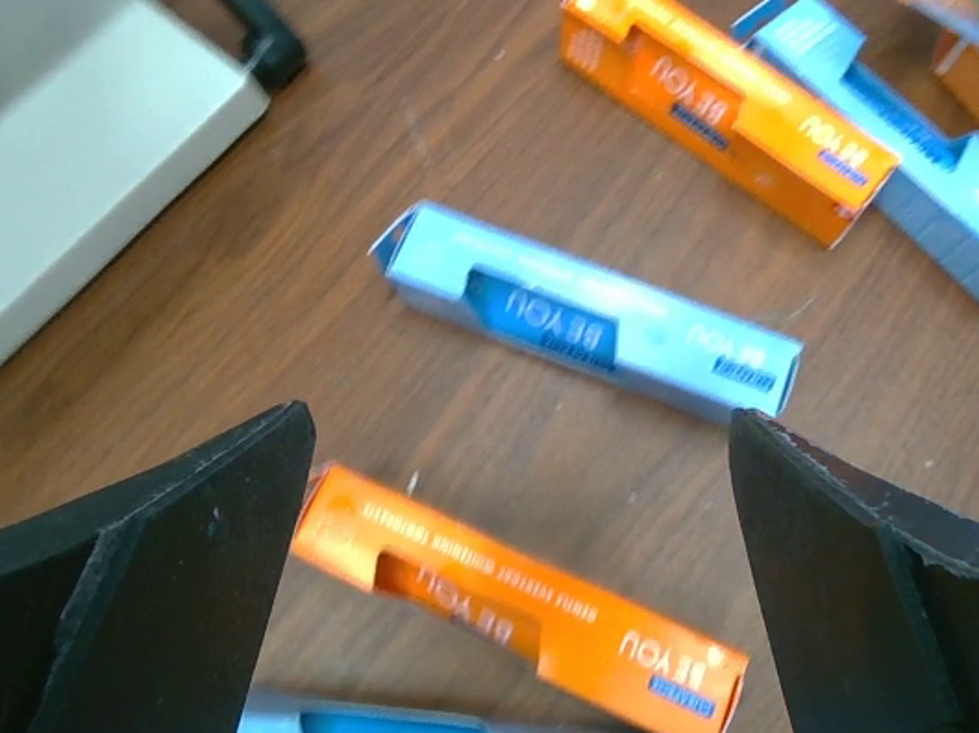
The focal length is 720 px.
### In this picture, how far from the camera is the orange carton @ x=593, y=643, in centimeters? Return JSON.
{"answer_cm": 23.8}

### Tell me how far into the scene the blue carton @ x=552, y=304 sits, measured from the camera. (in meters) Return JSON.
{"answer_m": 0.281}

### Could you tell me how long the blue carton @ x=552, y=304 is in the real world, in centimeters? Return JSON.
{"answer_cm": 16.8}

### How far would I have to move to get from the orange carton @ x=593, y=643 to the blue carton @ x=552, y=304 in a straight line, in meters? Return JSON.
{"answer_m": 0.121}

